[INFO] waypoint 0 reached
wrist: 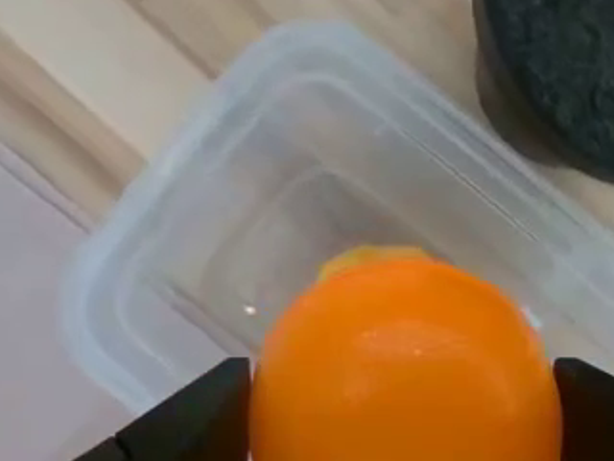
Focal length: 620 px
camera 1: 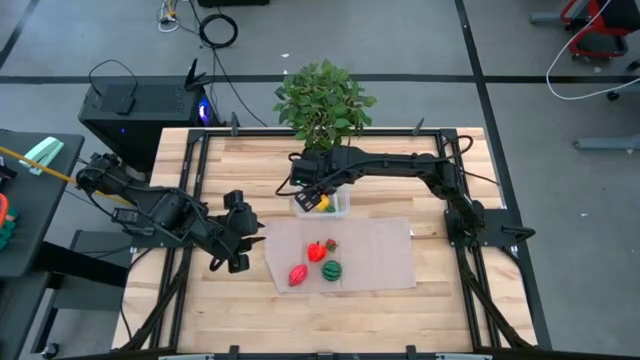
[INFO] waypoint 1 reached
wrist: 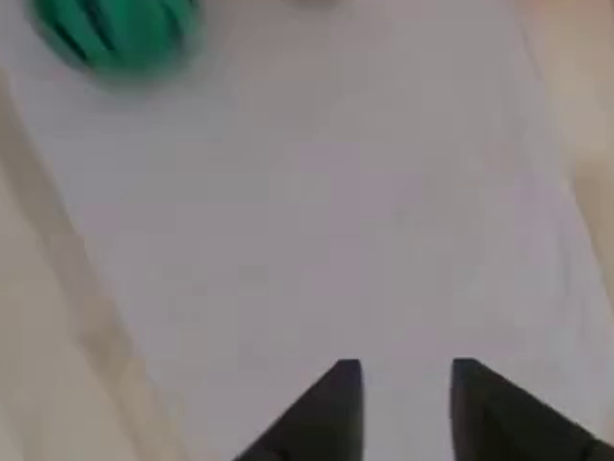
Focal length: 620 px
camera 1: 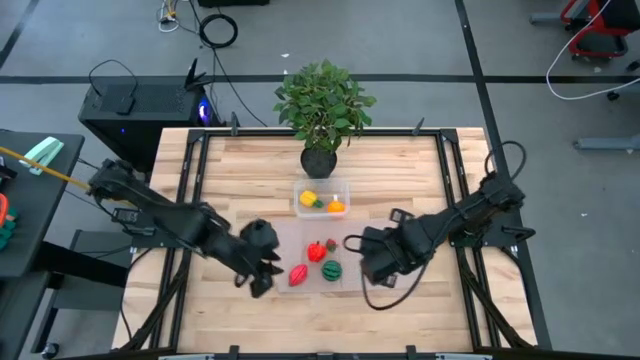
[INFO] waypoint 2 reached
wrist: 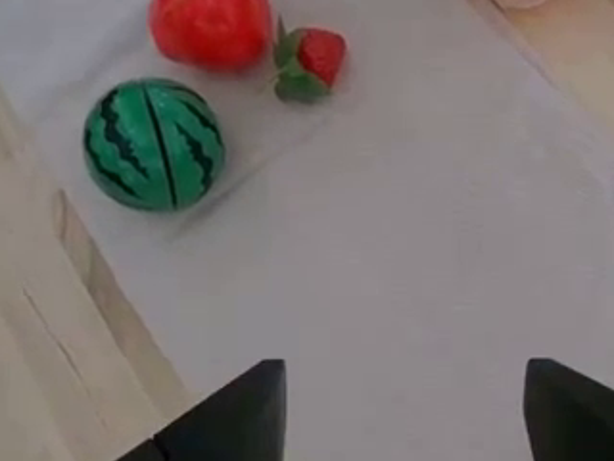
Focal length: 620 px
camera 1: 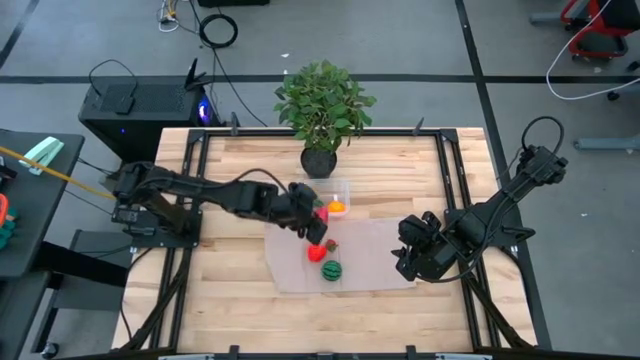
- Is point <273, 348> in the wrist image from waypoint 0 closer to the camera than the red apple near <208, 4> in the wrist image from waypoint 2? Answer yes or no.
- yes
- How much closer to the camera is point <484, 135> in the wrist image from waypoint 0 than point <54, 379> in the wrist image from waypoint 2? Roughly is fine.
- 143 millimetres
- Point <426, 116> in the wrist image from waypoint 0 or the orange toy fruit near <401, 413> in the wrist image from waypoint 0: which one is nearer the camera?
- the orange toy fruit near <401, 413> in the wrist image from waypoint 0
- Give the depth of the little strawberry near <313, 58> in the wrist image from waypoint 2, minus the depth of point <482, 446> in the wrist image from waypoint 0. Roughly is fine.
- 220 millimetres
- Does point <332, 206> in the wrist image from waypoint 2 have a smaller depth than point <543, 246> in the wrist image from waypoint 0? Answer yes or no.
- no
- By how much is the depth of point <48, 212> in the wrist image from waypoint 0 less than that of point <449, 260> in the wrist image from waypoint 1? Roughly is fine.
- 43 millimetres
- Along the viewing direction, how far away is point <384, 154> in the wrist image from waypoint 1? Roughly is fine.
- 300 millimetres
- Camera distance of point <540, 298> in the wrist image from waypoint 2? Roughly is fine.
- 275 millimetres
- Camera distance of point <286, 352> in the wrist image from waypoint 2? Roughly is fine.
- 295 millimetres
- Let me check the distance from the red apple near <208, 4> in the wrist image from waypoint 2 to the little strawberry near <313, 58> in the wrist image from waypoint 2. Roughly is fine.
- 53 millimetres
